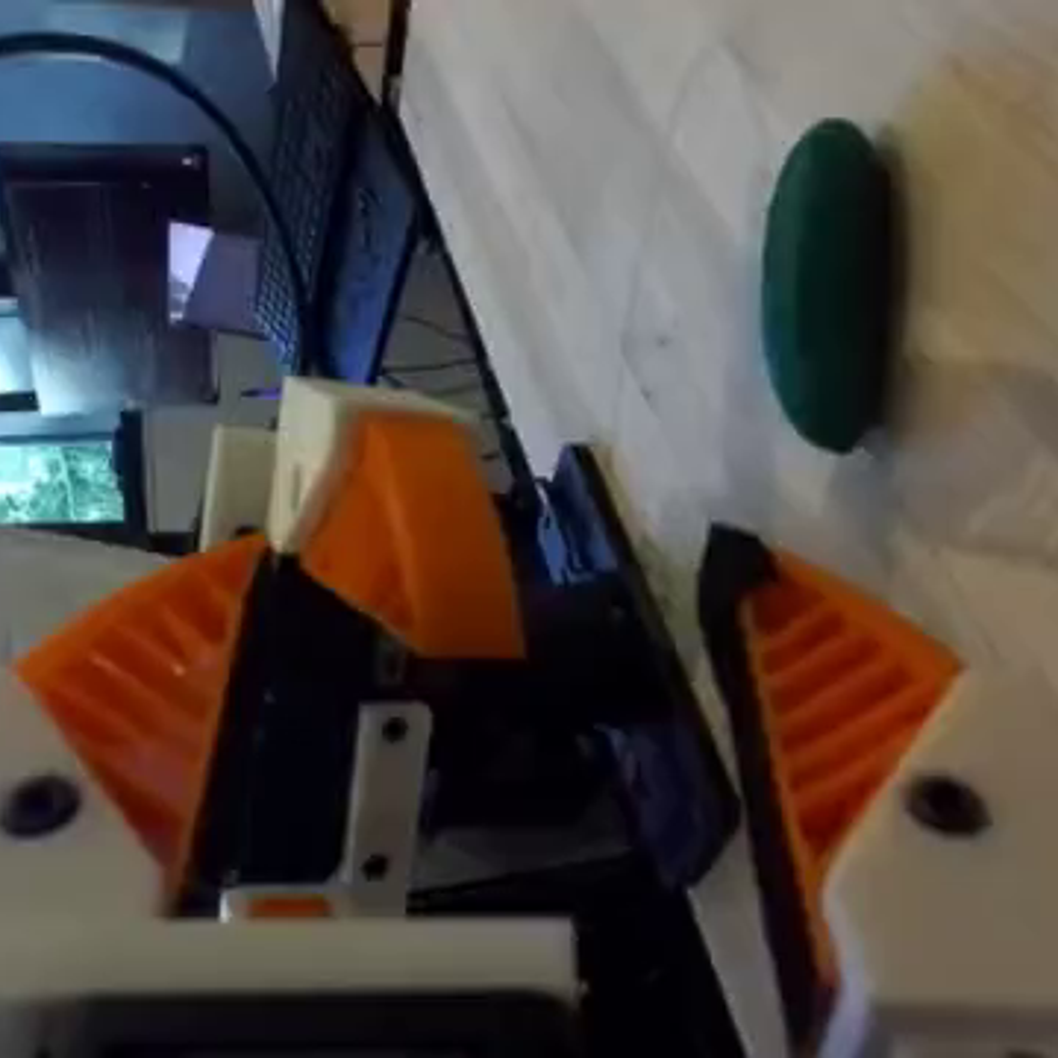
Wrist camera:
The estimated width of the dark green vegetable is 3.8 cm.
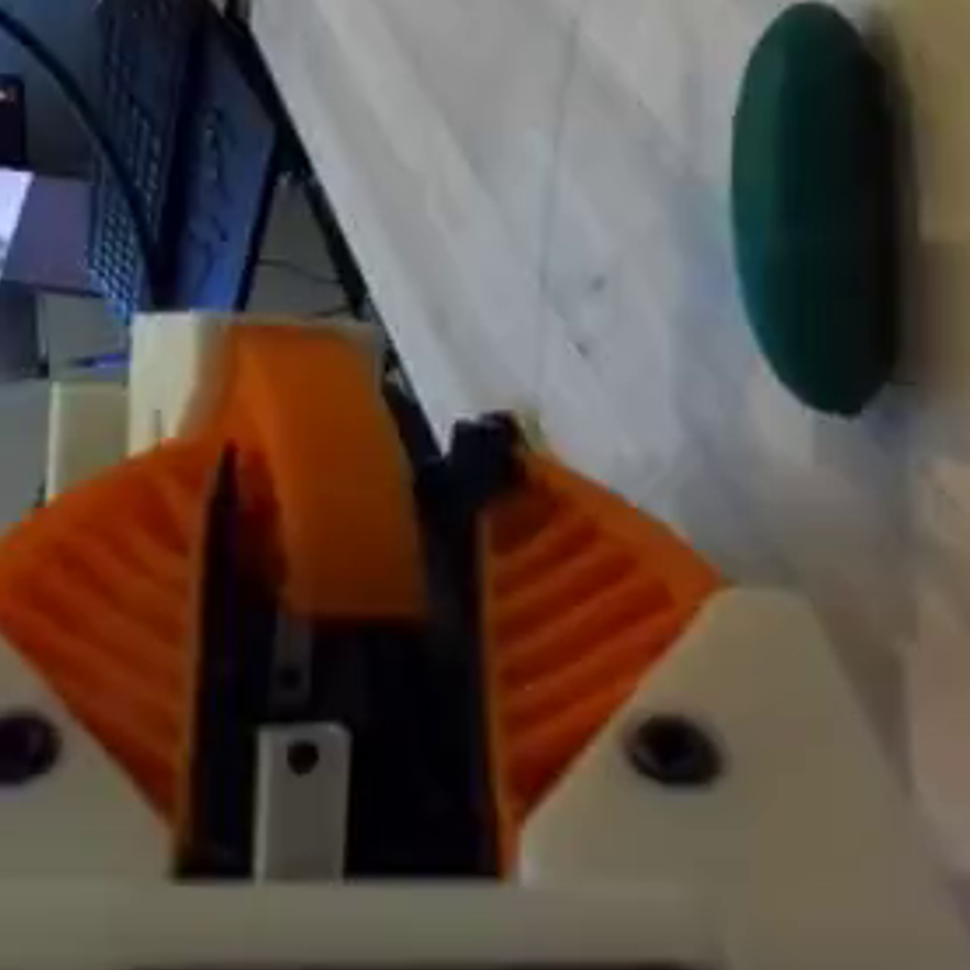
The estimated width of the vegetable is 3.8 cm.
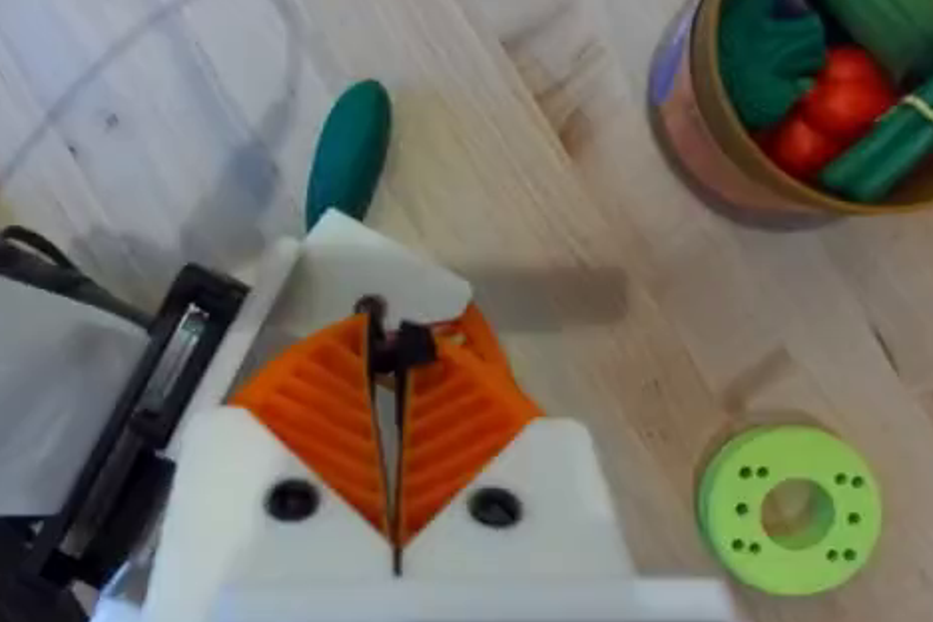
The estimated width of the lime disc is 9.1 cm.
